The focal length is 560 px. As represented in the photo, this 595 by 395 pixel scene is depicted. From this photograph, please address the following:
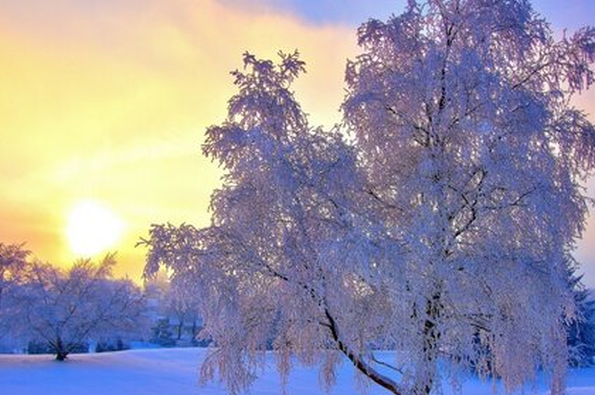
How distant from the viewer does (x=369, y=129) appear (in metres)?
8.81

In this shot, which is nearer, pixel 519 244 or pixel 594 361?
pixel 519 244

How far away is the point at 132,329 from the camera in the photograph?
104 feet

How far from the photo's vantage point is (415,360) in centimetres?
751

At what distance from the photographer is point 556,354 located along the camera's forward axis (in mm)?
8627

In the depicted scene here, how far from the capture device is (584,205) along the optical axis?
8.40 metres

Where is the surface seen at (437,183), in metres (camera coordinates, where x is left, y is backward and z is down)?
(-2.07, -8.25, -0.21)

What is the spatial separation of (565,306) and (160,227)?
616 centimetres

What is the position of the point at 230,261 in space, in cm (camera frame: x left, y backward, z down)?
(98, -815, 93)

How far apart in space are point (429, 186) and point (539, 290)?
211 cm

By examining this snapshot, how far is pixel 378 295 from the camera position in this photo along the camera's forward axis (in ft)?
27.0

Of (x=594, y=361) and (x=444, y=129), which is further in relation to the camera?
(x=594, y=361)

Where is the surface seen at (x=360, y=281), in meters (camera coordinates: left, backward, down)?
(-0.91, -7.99, 1.20)

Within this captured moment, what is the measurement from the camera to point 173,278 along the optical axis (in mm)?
7835

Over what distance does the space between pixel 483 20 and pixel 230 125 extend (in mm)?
4112

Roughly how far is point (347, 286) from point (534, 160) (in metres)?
3.25

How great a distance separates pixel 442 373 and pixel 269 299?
276 cm

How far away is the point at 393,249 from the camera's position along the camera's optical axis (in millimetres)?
7256

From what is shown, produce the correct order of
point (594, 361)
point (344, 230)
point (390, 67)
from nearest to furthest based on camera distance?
1. point (344, 230)
2. point (390, 67)
3. point (594, 361)

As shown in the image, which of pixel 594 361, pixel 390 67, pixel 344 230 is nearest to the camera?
pixel 344 230

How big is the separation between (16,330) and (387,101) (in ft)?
89.1

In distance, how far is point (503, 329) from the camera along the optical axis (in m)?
8.20
